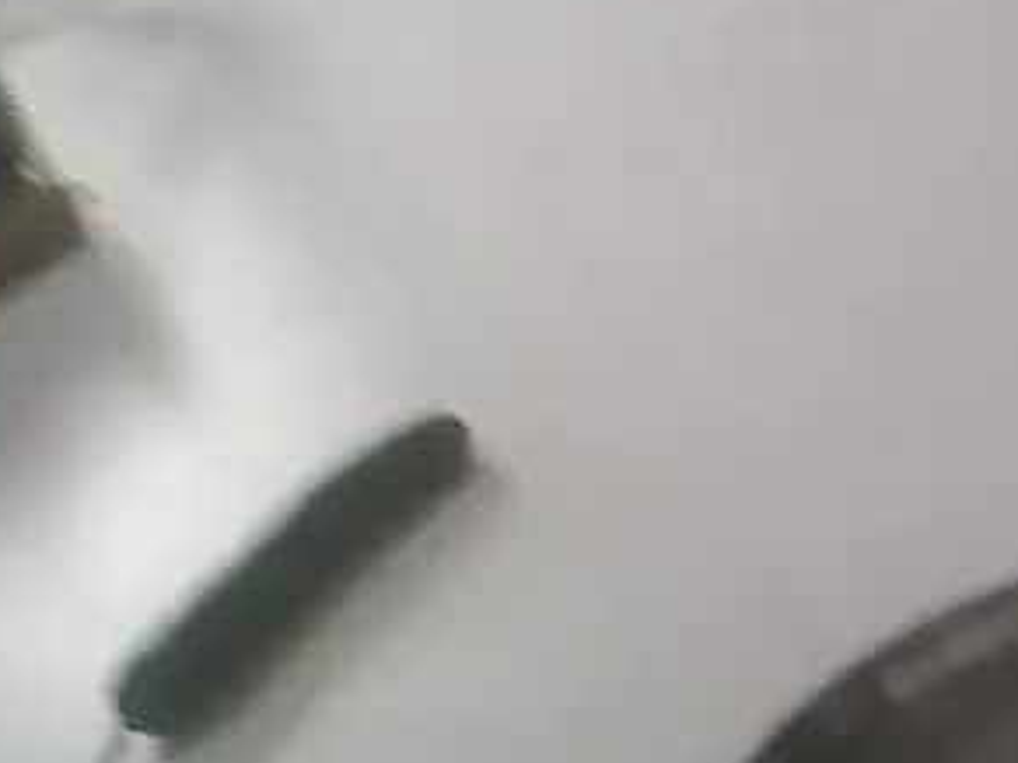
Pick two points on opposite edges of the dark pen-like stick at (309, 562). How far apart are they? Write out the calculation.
Physical span: about 15.6 cm
Edges: (98, 760), (461, 421)
Apparent span = sqrt((461 - 98)^2 + (760 - 421)^2) = 497 px
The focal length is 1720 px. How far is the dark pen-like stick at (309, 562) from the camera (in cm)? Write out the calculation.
Distance = focal length * physical span / apparent span = 1720 * 15.6 / 497 = 54.0 cm
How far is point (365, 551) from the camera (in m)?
0.560
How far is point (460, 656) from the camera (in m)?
0.514
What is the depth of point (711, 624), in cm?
49.8
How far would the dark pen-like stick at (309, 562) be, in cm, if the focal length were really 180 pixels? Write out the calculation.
Distance = focal length * physical span / apparent span = 180 * 15.6 / 497 = 5.6 cm
